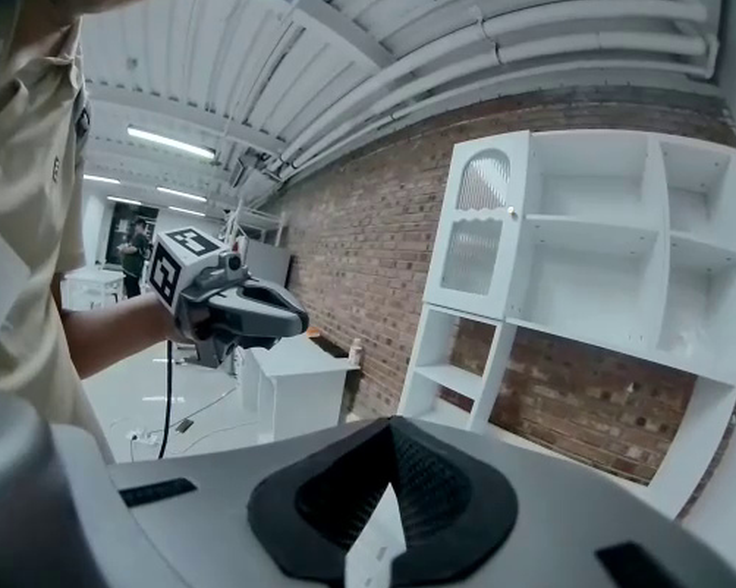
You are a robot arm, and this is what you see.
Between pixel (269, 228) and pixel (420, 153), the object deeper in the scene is pixel (269, 228).
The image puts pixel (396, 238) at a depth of 5 feet.
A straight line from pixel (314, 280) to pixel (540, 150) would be 6 feet long.
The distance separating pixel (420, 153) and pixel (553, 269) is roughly 4 feet.
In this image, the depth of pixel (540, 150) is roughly 2 feet.
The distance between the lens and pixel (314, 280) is 7 feet.
